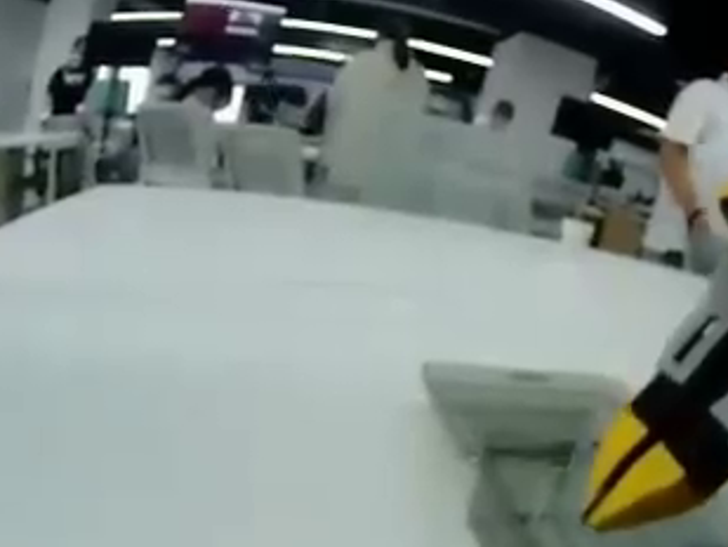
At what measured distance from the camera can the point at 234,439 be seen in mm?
283

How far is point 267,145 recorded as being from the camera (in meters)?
1.90

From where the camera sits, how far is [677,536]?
0.22 metres

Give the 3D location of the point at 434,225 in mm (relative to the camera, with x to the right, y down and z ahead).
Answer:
(155, -109, 1116)

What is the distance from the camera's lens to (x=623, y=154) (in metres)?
3.98

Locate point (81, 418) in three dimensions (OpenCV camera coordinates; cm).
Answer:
(-18.9, 7.9, 27.9)

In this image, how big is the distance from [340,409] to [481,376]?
0.10 meters

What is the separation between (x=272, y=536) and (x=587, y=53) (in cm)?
510.9

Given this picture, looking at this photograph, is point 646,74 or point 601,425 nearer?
point 601,425

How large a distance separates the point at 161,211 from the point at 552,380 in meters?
0.78

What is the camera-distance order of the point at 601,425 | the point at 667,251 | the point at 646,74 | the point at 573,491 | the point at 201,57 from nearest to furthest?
the point at 573,491 → the point at 601,425 → the point at 667,251 → the point at 201,57 → the point at 646,74

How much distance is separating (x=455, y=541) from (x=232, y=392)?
0.19m

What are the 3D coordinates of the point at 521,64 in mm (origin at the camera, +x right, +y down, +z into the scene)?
(1410, -2128, 4521)

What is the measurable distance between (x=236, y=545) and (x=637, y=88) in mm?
5137

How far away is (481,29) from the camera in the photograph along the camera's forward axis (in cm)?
441.7

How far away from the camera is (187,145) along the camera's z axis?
221.9cm

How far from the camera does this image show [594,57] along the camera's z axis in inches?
167.44

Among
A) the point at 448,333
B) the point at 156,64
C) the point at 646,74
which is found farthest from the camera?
the point at 646,74

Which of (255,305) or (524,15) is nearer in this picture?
(255,305)

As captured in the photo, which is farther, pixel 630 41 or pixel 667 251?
pixel 630 41

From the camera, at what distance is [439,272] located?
70.9cm

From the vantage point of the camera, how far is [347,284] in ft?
1.94

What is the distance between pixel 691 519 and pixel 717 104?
144.9 centimetres
